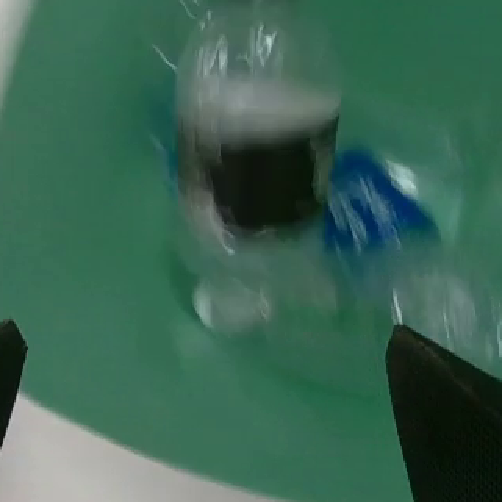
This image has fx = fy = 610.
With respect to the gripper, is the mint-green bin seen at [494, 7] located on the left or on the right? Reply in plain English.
Right, no doubt.

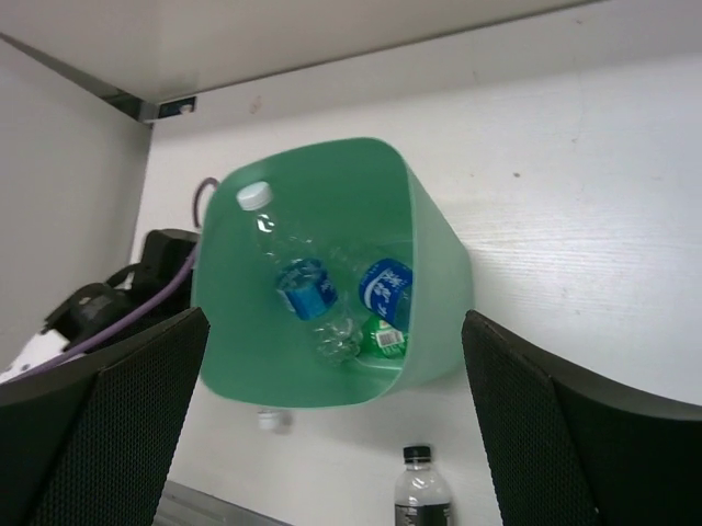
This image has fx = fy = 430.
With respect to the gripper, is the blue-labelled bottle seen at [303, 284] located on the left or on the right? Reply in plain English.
Left, no doubt.

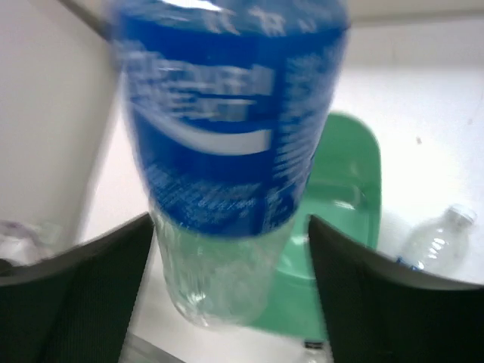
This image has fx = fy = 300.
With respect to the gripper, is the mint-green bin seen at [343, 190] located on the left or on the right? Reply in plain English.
Right, no doubt.

